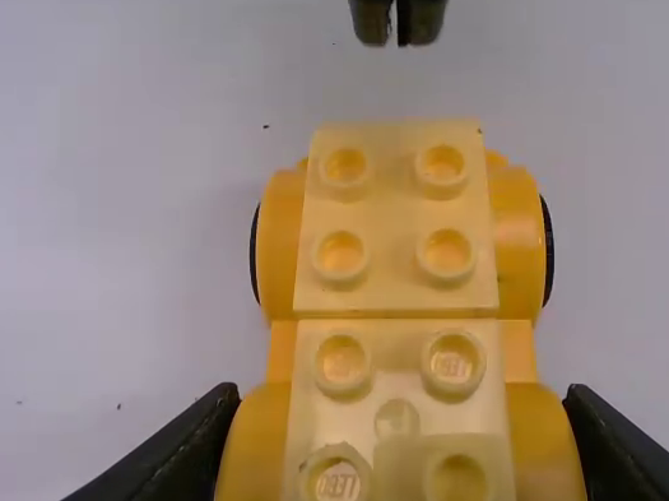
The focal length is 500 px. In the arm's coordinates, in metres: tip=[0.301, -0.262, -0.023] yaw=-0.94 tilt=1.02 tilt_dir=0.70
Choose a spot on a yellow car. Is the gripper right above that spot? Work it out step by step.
Yellow car: at (395, 213)
Going straight down, the gripper lands at: (397, 413)
Error right in the image ≈ 0.003 m
Error up in the image ≈ 0.026 m
Image right, in the arm's axes = (cos(yaw), sin(yaw)) = (cos(-0.94), sin(-0.94)) = (0.590, -0.808)
Image up, in the arm's axes = (-sin(yaw), cos(yaw)) = (0.808, 0.590)
Move = error right · image right + error up · image up = 0.003 · (0.590, -0.808) + 0.026 · (0.808, 0.590) = (0.023, 0.013) m
New position = tip + move = (0.301, -0.262) + (0.023, 0.013) = (0.324, -0.249) m
Distance to move = √(0.023² + 0.013²) = 0.026 m
Lined up (within 0.02 m)? 0.026 ≥ 0.02, so no
